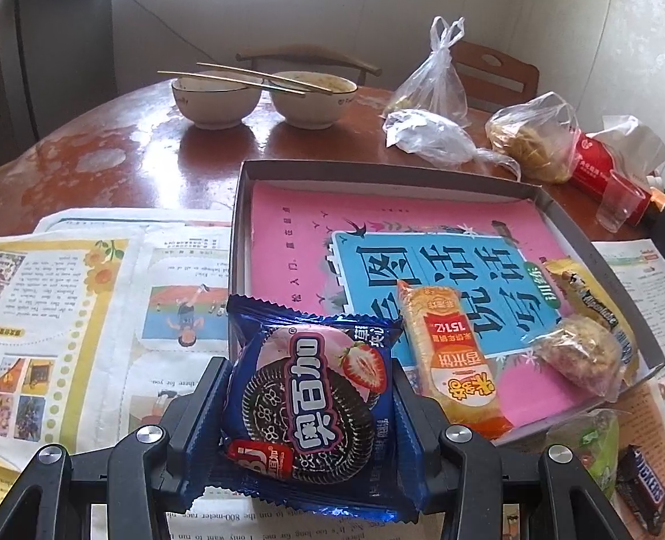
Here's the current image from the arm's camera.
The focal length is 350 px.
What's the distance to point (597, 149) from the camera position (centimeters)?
Point (597, 149) sits about 43.0 cm away.
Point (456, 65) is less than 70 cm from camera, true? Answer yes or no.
no
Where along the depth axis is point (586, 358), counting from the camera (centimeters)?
16.8 cm from the camera.
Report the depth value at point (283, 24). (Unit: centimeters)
Approximately 100.7 cm.
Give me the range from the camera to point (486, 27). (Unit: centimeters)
Its depth is about 108.3 cm.
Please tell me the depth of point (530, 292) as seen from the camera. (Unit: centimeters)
Depth: 24.5 cm.
